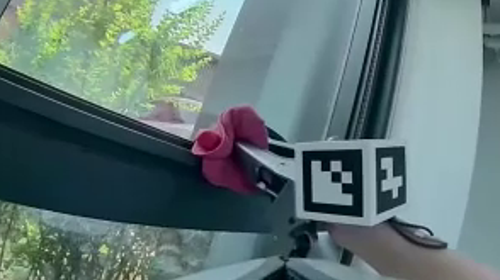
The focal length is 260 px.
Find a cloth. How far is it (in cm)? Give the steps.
Position in the image: (228, 150)
Edges: (221, 187), (238, 107)
Apparent span = sqrt((238 - 221)**2 + (187 - 107)**2) = 82 px
Real span ~ 9.6 cm
Depth = focal length * real span / apparent span = 260 * 9.6 / 82 = 30.4 cm
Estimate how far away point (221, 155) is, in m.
0.28
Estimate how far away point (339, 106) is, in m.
0.66
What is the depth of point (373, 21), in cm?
68.2
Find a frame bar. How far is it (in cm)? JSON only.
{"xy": [45, 153], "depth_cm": 16.5}
